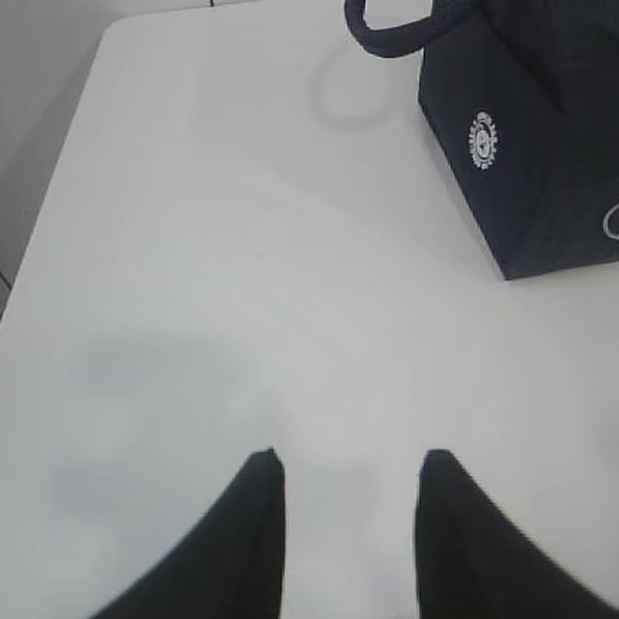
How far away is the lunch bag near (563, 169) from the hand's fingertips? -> 11.6 in.
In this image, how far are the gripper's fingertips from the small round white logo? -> 13.9 in.
